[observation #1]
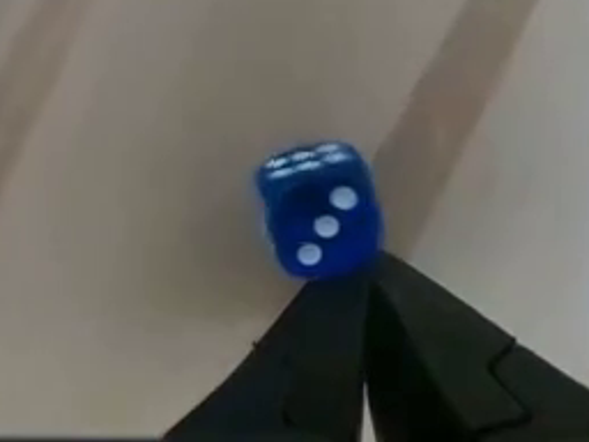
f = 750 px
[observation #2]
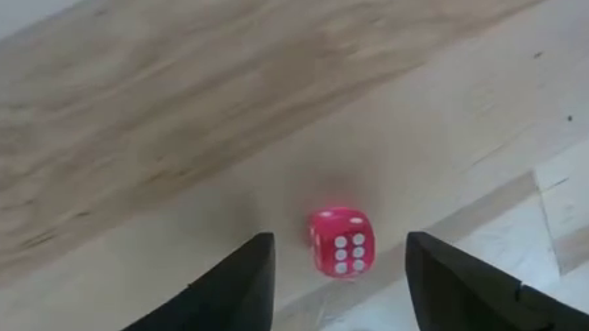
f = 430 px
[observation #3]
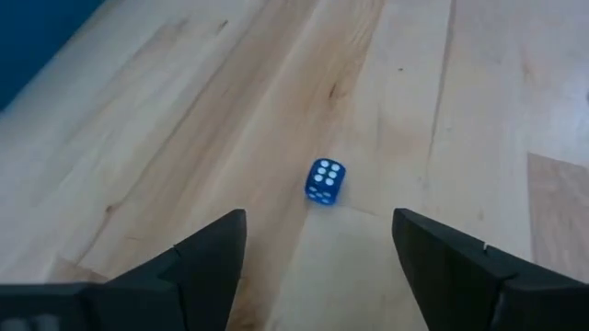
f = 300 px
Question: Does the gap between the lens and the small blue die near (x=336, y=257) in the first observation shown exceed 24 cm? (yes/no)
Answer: No

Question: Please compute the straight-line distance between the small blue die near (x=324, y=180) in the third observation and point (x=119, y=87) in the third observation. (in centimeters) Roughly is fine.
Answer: 13 cm

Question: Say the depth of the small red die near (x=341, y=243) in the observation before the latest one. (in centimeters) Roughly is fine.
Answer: 10 cm

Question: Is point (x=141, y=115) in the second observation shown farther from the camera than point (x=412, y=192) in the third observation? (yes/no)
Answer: No

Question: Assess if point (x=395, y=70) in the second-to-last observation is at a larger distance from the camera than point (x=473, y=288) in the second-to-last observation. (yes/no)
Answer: Yes

